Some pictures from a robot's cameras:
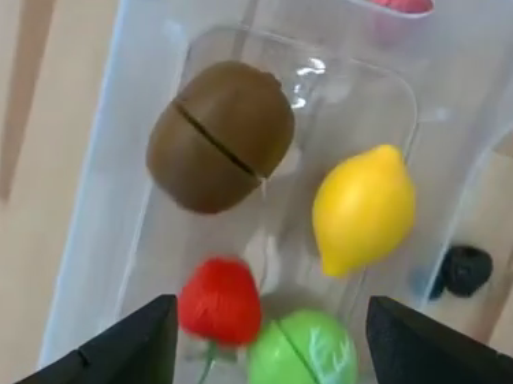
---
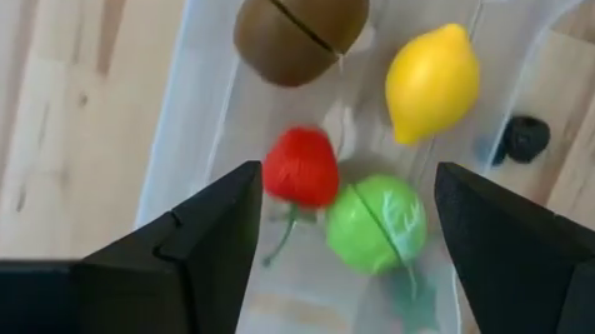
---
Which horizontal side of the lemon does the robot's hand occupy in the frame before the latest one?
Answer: left
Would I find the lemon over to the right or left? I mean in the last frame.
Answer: right
